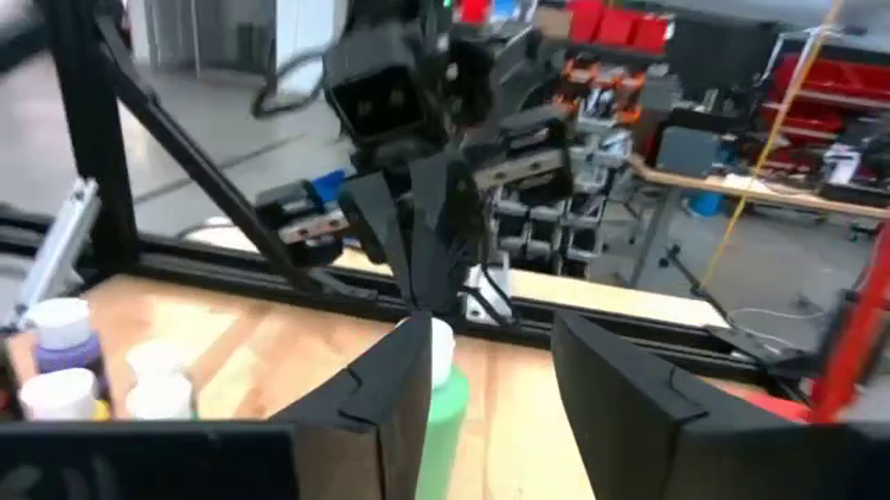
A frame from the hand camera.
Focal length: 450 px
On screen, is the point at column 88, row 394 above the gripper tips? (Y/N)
N.
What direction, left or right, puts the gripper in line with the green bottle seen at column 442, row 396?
left
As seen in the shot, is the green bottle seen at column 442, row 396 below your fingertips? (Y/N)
Y.
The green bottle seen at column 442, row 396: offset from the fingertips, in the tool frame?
1.2 cm left, 7.5 cm down, 7.1 cm forward.
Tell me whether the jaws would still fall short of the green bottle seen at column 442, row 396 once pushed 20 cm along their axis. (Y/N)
N.
